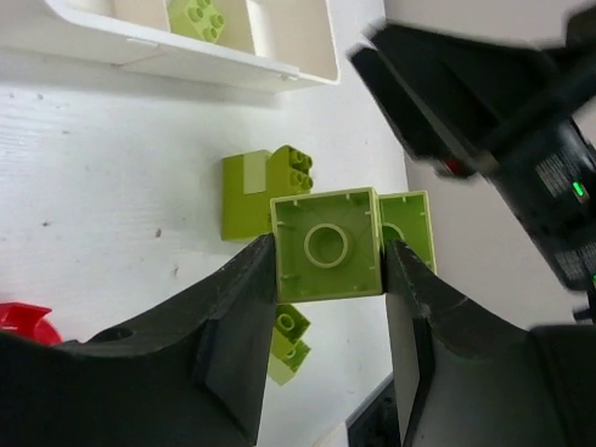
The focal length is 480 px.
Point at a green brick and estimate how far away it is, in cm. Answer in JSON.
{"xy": [284, 369], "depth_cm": 34.9}
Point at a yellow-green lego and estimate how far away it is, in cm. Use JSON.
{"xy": [194, 17], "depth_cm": 30.3}
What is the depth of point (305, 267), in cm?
14.3
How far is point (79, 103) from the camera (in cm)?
25.0
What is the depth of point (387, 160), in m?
0.72
